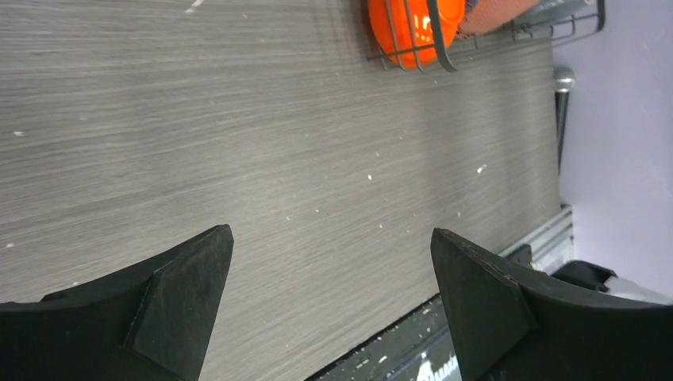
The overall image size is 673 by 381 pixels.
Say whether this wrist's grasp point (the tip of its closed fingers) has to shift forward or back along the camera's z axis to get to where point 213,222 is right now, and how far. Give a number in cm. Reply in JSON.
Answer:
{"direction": "forward", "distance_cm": 14.9}

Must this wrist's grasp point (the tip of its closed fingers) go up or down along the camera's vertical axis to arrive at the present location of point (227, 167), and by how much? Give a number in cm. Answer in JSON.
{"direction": "up", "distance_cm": 4.0}

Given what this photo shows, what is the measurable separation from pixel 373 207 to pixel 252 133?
16.9 centimetres

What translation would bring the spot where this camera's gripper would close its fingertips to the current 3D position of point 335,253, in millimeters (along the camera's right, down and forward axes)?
(2, 50, 229)

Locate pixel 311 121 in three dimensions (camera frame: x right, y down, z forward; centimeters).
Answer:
(-2.6, -7.1, 35.2)

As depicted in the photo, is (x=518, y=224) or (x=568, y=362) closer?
(x=568, y=362)

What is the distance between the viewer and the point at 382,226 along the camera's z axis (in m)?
0.42

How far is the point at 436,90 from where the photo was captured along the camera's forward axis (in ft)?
1.53

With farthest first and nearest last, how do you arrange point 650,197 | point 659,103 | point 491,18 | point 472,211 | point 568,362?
point 650,197 → point 659,103 → point 472,211 → point 491,18 → point 568,362

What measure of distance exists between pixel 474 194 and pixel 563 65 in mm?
394

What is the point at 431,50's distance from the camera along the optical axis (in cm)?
36.3

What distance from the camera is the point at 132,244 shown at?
0.860 feet

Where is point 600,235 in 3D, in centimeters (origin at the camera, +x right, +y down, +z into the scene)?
(56.7, 9.4, 72.8)

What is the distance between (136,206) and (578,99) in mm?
803

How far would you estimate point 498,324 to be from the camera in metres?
0.09

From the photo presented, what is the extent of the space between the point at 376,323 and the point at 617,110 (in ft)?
2.05

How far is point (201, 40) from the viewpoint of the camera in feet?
0.93

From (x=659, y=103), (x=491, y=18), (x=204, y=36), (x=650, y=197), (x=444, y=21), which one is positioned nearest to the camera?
(x=204, y=36)

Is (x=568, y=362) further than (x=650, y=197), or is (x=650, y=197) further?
(x=650, y=197)

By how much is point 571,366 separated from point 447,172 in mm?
444

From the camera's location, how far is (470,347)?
0.11 meters

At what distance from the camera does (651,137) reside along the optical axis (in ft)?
2.04

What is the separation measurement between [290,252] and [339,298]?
0.285 feet

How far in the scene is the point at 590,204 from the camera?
72.8 cm

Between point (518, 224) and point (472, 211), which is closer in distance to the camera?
point (472, 211)

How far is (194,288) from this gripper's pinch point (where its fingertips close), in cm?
5.9

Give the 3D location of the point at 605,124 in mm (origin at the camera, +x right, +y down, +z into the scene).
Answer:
(531, -132, 668)
